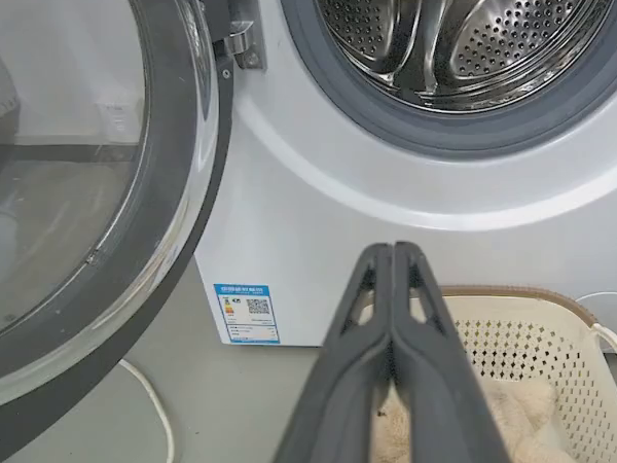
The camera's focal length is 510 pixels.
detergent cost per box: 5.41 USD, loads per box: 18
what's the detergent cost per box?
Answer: 5.41 USD
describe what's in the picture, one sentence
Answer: A gripper points down in front of a white front-loading washing machine with its door open, next to a cream basket holding fluffy beige fabric.
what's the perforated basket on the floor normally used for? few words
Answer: Holding laundry
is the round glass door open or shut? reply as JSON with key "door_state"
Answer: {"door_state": "open"}
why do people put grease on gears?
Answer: Grease reduces friction and wear between the gear teeth.
Estimate the distance between the camera and the white washing machine at (472, 170).
Answer: around 20.0 inches
